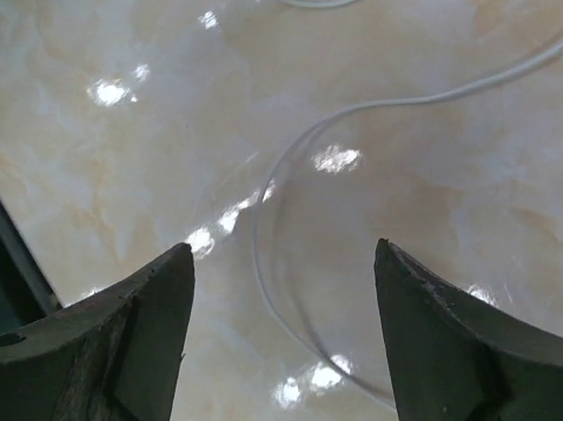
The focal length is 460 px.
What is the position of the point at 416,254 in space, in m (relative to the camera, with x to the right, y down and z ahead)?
(0.048, 0.016, 0.164)

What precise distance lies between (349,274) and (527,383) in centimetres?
11.5

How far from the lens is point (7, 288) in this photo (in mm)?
200

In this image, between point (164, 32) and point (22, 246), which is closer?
point (164, 32)

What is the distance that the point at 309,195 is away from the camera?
16.9 cm

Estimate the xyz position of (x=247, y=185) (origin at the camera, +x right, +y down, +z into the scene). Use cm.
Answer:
(-1.2, -1.0, 17.3)

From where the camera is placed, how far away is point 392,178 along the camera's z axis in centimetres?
16.2

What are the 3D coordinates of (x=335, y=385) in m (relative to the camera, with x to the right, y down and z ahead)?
(0.021, 0.067, 0.178)

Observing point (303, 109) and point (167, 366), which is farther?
point (303, 109)

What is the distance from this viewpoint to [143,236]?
18.5 cm

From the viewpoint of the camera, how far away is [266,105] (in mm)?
167

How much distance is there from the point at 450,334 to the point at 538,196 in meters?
0.095

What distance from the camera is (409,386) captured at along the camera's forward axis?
0.357 feet

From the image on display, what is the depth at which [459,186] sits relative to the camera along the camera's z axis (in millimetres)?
157

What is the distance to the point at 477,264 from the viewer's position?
6.31 inches

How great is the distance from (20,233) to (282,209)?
0.370ft

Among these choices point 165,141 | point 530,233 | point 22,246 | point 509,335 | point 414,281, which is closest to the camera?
point 509,335

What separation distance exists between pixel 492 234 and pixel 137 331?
4.78 inches

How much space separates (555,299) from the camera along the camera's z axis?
0.157m

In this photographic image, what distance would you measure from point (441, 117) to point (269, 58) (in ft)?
0.210

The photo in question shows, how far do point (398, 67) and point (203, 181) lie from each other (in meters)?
0.082

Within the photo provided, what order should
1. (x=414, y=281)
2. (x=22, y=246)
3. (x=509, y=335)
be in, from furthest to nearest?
(x=22, y=246) > (x=414, y=281) > (x=509, y=335)
